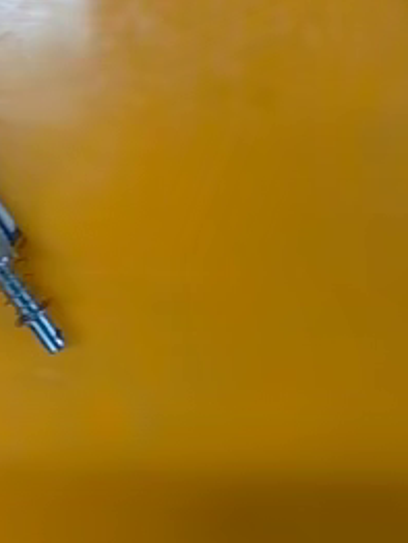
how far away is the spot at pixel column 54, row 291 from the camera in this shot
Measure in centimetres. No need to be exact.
It's 18 centimetres away.
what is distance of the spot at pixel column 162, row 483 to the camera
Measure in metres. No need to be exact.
Its depth is about 0.19 metres.
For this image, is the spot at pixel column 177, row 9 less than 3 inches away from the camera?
nope
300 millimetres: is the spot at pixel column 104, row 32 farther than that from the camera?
nope
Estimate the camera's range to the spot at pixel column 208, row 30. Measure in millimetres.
That's 173 millimetres.
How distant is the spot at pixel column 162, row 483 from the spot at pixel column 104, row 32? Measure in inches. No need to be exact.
They're about 4 inches apart.
